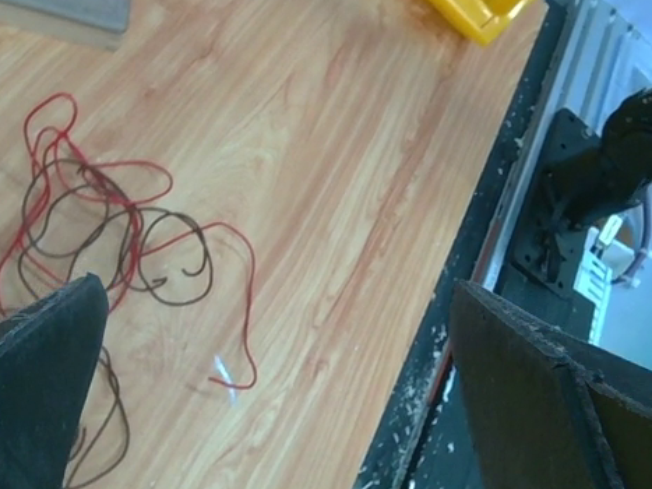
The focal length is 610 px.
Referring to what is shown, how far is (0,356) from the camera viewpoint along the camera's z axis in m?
0.090

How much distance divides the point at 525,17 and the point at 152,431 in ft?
1.846

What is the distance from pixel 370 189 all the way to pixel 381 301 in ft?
0.293

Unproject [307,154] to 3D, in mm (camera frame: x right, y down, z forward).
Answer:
(-15, -69, 460)

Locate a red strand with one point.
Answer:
(247,310)

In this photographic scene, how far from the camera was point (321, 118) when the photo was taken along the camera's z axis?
0.477m

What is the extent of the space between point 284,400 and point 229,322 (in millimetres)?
62

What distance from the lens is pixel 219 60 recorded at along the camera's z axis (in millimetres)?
445

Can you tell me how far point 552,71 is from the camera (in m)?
0.653

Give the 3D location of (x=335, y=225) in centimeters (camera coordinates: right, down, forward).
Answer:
(0.6, -1.4, 45.5)

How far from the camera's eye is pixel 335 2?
521 millimetres

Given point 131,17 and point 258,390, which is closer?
point 258,390

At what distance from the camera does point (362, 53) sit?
519 mm

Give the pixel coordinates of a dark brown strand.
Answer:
(173,259)

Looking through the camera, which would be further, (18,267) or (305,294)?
(305,294)

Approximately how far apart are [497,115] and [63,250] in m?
0.415

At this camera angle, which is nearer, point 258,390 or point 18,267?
point 18,267

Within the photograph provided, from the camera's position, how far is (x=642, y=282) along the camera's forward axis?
0.608 m

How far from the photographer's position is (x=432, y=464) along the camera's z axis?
436mm
